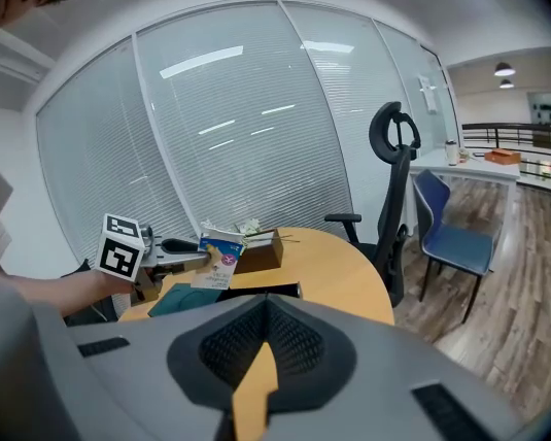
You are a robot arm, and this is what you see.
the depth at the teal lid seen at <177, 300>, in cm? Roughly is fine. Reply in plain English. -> Close to 39 cm.
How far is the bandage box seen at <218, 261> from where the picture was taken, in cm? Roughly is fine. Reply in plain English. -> It's about 30 cm away.
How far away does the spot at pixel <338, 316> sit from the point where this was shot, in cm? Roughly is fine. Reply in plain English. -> Approximately 7 cm.
